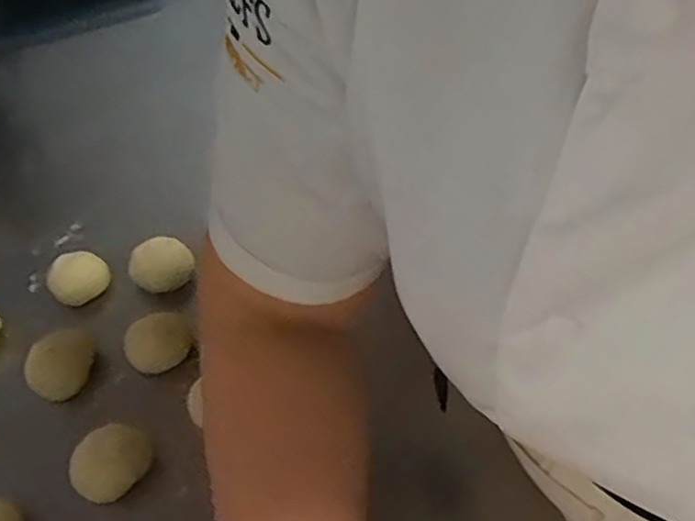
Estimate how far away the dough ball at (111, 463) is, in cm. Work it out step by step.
Edges: (77, 492), (140, 429)
Physical span: about 6.8 cm
Apparent span = sqrt((140 - 77)^2 + (492 - 429)^2) = 89 px
Focal length: about 670 px
Depth = focal length * physical span / apparent span = 670 * 6.8 / 89 = 51.2 cm
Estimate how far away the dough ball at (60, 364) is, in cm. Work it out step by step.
Edges: (60, 329), (60, 401)
Physical span: about 6.3 cm
Apparent span = 401 - 329 = 72 px
Depth = focal length * physical span / apparent span = 670 * 6.3 / 72 = 58.6 cm
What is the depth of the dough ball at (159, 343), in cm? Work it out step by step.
Edges: (123, 343), (195, 343)
Physical span: about 6.3 cm
Apparent span = 195 - 123 = 72 px
Depth = focal length * physical span / apparent span = 670 * 6.3 / 72 = 58.6 cm
